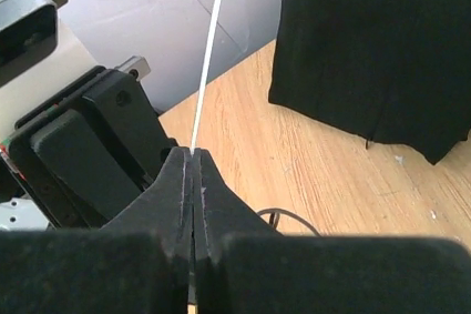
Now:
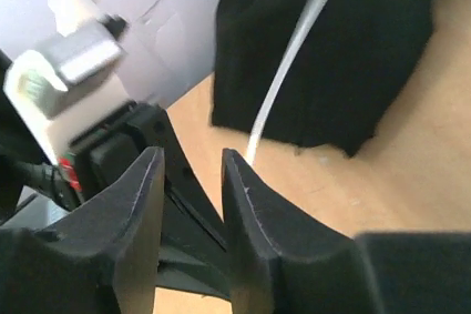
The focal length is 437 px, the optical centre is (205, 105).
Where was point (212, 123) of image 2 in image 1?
[269, 100]
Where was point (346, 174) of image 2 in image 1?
[426, 180]
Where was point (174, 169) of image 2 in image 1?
moved
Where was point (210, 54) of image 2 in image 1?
[272, 19]
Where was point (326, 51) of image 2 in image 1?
[416, 33]
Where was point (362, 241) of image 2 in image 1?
on the gripper
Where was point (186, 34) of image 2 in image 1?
out of view
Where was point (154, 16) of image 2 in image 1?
out of view
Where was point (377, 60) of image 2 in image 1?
out of view
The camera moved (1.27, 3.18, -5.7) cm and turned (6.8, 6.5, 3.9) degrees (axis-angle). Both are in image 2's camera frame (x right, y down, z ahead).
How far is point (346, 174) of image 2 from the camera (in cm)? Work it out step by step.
Match in image 1: (426, 180)
Lens distortion: small
Without the rotation = (426, 180) rotated by (-6.8, -6.5, -3.9) degrees = (378, 216)
Shift in y = 216 - 174 = 42 px
Pixels from centre = 216 - 105 = 111 px
Depth = (focal length * move down - pixels from centre * move ahead) / shift = (437 * 3.18 - 111 * (-5.7)) / 42 = (1389.66 - (-632.7)) / 42 = 2022.36 / 42 = 48.2 cm
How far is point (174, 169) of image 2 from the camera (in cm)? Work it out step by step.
Match in image 1: it moved, so can't triangulate
Depth by eye ~ 25.0 cm
